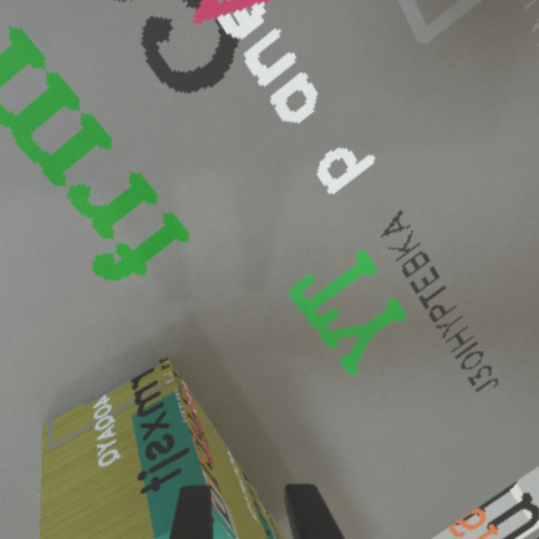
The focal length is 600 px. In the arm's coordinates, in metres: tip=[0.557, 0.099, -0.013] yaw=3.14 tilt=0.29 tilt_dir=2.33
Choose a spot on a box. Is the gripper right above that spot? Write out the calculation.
Box: at (135, 487)
Spot straight below the gripper: (186, 335)
Error right in the image ≈ -0.021 m
Error up in the image ≈ -0.013 m
Image right, in the arm's axes = (cos(yaw), sin(yaw)) = (cos(3.14), sin(3.14)) = (-1.000, 0.002)
Image up, in the arm's axes = (-sin(yaw), cos(yaw)) = (-0.002, -1.000)
Move = error right × image right + error up × image up = -0.021 × (-1.000, 0.002) + (-0.013) × (-0.002, -1.000) = (0.021, 0.013) m
New position = tip + move = (0.557, 0.099) + (0.021, 0.013) = (0.578, 0.112) m
Length of the move = √(0.021² + 0.013²) = 0.025 m
Lined up (within 0.02 m)? 0.025 ≥ 0.02, so no
